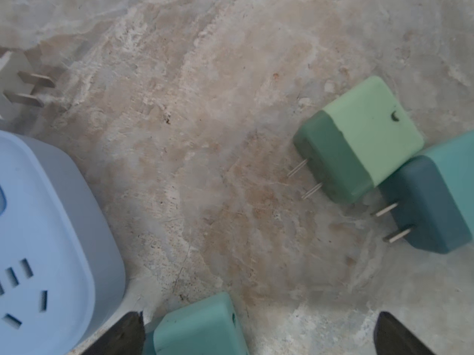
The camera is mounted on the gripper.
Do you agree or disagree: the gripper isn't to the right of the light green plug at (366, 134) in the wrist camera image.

agree

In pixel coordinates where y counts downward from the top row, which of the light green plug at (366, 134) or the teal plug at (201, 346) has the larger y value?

the teal plug

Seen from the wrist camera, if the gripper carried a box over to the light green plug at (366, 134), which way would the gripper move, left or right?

right

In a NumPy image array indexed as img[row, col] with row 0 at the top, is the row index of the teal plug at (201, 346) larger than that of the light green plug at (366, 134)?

yes

